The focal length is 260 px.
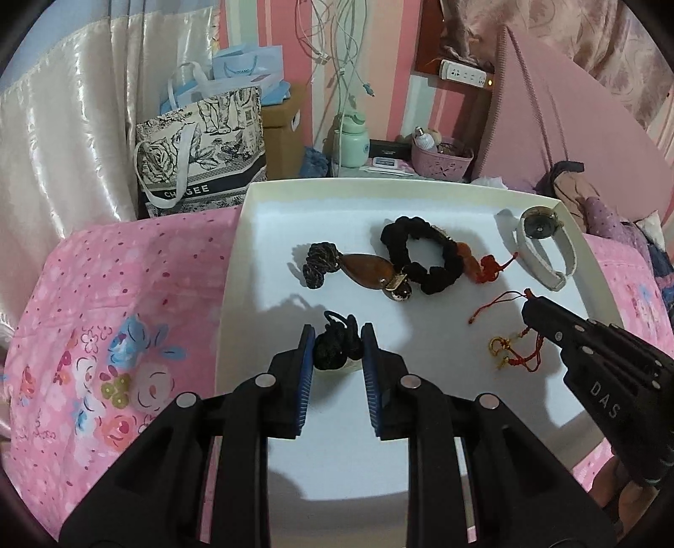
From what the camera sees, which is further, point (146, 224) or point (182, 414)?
point (146, 224)

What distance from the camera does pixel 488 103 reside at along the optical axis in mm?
561

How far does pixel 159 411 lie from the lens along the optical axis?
11.7 centimetres

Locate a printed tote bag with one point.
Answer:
(202,164)

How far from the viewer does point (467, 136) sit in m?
0.723

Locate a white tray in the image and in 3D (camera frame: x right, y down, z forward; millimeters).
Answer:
(386, 467), at (28, 112, 113)

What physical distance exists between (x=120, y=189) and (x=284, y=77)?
58.0 cm

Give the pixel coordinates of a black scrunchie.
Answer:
(421,261)

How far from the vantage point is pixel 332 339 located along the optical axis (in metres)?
0.123

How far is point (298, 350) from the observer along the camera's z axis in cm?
9.9

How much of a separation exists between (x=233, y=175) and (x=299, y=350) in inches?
15.45

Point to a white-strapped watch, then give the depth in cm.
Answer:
[544,248], 20.8 cm

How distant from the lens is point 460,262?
0.179 m

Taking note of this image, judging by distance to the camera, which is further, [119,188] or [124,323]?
[119,188]

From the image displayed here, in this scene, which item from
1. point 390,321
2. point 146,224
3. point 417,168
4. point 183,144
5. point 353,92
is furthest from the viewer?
point 417,168

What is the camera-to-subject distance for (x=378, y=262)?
0.178 meters

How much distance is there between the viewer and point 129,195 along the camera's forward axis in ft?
0.888

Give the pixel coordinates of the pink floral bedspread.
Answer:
(106,337)

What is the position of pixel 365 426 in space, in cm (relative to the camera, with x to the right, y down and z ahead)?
(1.6, 8.9, 12.7)

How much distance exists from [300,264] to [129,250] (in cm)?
16.7

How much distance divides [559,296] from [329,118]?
30.45 inches

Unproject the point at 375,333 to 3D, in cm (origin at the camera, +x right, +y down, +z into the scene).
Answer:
(2.5, 4.1, 15.9)
